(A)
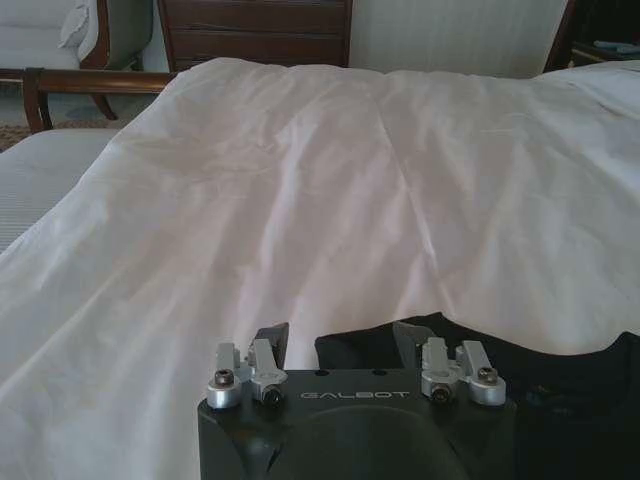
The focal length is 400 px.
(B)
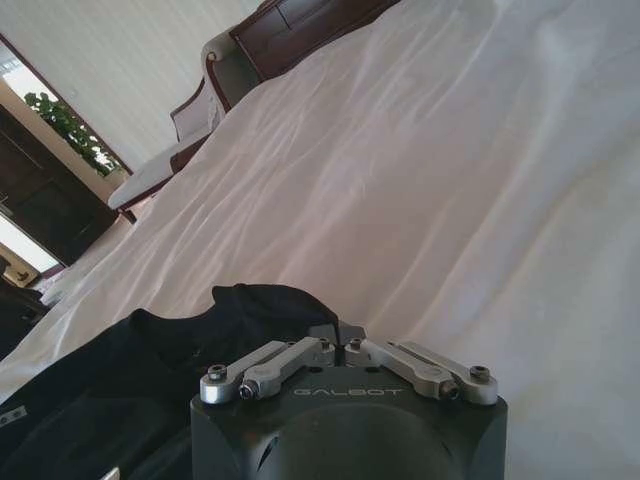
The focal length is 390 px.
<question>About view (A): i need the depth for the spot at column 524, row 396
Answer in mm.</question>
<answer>It's 304 mm away.</answer>
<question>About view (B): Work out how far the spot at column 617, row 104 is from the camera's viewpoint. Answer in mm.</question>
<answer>Around 291 mm.</answer>
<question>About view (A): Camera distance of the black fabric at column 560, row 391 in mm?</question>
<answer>Looks like 308 mm.</answer>
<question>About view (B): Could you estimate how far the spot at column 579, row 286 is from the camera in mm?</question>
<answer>The spot at column 579, row 286 sits about 212 mm away.</answer>
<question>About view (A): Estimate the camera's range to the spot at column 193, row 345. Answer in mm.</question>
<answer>The camera is 337 mm from the spot at column 193, row 345.</answer>
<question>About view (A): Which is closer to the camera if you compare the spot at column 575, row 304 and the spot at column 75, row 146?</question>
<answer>The spot at column 575, row 304, by the look of it.</answer>
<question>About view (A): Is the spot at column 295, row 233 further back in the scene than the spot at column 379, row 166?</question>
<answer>No</answer>
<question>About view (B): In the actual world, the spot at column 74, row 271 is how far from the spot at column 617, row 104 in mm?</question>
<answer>4556 mm</answer>
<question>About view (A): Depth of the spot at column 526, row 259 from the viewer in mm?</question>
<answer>451 mm, roughly.</answer>
